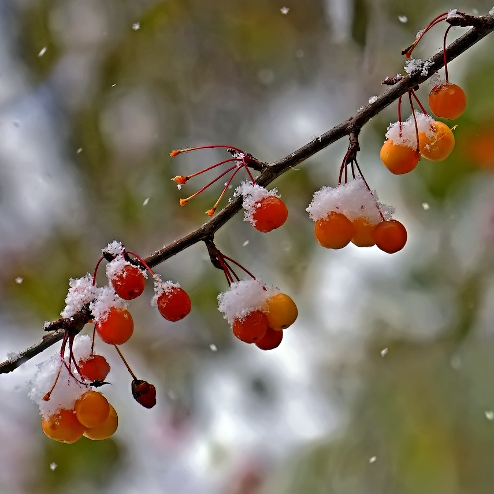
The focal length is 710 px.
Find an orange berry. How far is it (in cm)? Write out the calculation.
Location: (334, 230)
Opposite edges: (314, 233), (354, 228)
Span in pixels = √((354 - 314)² + (233 - 228)²) = 40 px
Real span ≈ 1.1 cm
Distance = focal length · real span / span in pixels = 710 · 1.1 / 40 = 19.5 cm
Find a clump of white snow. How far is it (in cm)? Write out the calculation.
Location: (348, 203)
Opposite edges: (312, 200), (393, 207)
Span in pixels = √((393 - 312)² + (207 - 200)²) = 81 px
Real span ≈ 2.2 cm
Distance = focal length · real span / span in pixels = 710 · 2.2 / 81 = 19.3 cm
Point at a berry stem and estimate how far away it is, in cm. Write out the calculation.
Location: (203, 147)
Opposite edges: (170, 153), (242, 151)
Span in pixels = √((242 - 170)² + (153 - 151)²) = 72 px
Real span ≈ 1.9 cm
Distance = focal length · real span / span in pixels = 710 · 1.9 / 72 = 18.7 cm
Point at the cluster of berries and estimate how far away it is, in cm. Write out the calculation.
Location: (92, 367)
Opposite edges: (56, 438), (141, 260)
Span in pixels = √((141 - 56)² + (438 - 260)²) = 197 px
Real span ≈ 5.3 cm
Distance = focal length · real span / span in pixels = 710 · 5.3 / 197 = 19.1 cm
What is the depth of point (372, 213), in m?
0.195
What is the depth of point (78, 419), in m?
0.190
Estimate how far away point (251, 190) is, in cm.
18.9
